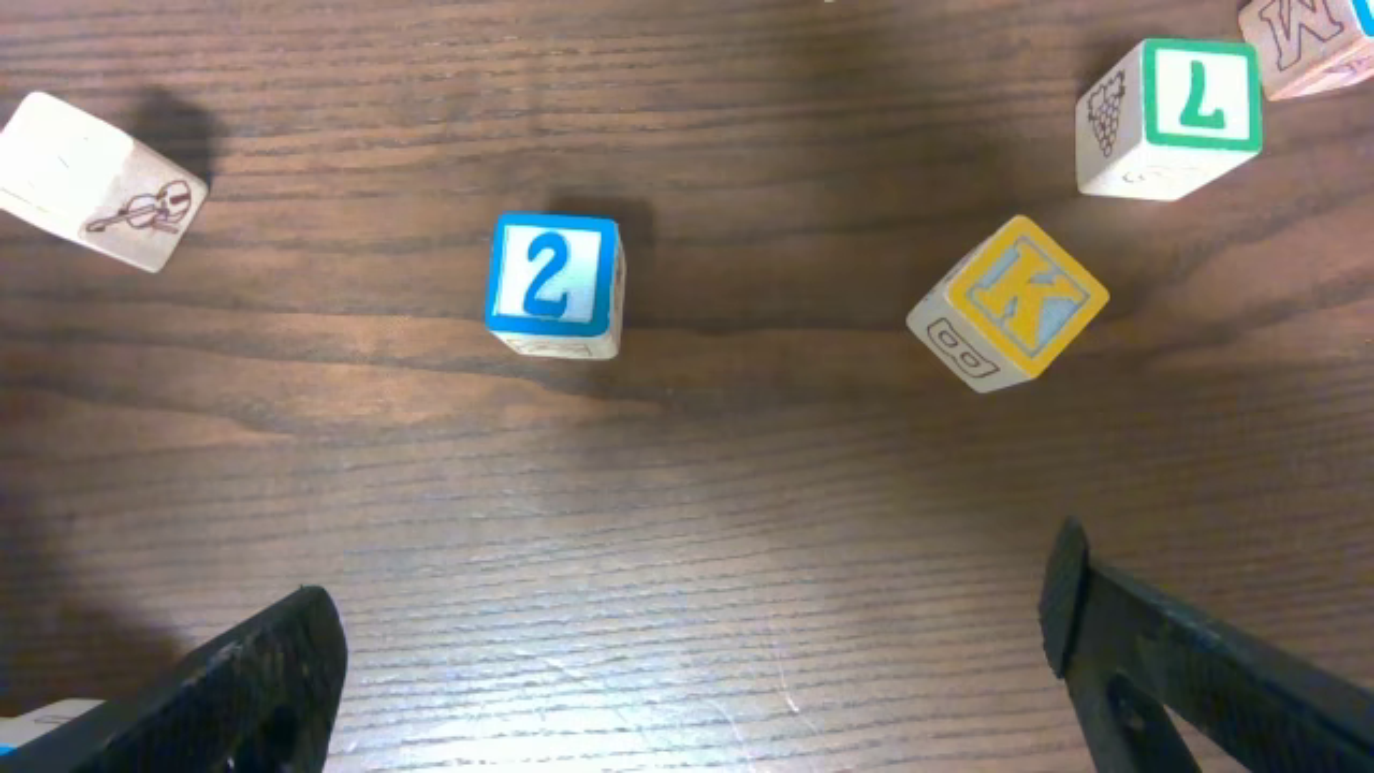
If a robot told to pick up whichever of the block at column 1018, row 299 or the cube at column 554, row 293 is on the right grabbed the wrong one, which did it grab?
the cube

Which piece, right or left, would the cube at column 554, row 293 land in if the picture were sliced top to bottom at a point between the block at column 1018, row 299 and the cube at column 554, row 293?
left

